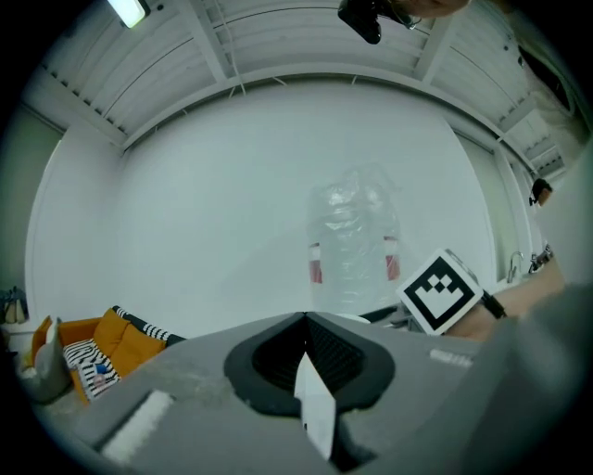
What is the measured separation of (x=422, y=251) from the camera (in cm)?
56.1

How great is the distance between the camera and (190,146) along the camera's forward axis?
2.679 ft

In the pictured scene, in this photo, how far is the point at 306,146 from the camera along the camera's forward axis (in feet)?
2.329

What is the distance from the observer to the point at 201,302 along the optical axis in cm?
60.8

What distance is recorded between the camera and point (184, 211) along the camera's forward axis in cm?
70.8

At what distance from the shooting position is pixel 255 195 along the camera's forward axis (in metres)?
0.683

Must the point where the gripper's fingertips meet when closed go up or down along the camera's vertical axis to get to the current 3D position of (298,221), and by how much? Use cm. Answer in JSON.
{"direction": "up", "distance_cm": 13.9}

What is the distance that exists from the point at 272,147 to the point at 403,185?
30.10 inches

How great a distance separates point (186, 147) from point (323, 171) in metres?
1.105

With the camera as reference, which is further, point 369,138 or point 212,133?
point 212,133

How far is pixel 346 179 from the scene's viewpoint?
1.152 feet

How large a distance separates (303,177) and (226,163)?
49.6 cm

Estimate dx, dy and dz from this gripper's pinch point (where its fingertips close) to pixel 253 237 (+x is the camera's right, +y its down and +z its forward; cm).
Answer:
(-22.7, -6.2, 53.5)

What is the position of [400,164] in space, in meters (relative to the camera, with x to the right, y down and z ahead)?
(0.584, -0.434, 0.647)

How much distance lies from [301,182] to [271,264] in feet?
1.402

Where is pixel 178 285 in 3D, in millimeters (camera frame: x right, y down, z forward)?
(-694, 261, 633)

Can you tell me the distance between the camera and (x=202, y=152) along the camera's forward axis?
78.4cm

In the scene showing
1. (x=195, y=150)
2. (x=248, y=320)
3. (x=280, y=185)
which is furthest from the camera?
(x=195, y=150)

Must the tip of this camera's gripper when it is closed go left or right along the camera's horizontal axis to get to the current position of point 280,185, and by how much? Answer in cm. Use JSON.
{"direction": "left", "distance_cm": 10.6}

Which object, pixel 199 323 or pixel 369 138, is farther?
pixel 369 138

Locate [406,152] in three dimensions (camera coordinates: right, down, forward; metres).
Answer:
(0.660, -0.540, 0.658)

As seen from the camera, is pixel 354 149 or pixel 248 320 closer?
pixel 248 320

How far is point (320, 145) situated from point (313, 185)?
0.275 metres

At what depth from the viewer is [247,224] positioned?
66.0cm

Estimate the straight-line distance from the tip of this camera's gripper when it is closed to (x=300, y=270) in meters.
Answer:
0.498

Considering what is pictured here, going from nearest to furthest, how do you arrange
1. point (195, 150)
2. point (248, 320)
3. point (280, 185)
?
point (248, 320) < point (280, 185) < point (195, 150)

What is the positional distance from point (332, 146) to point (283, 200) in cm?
43.4
